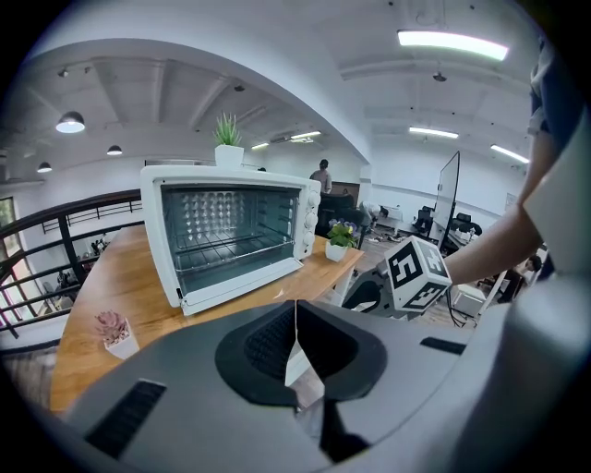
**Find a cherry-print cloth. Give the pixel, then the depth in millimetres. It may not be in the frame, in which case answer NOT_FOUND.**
NOT_FOUND

**Length of the straight line joining the spot at pixel (218, 289) and the white strip seen at (243, 285), in millimetres? Digits only. It may not be in the frame, in which case answer NOT_FOUND.**
57

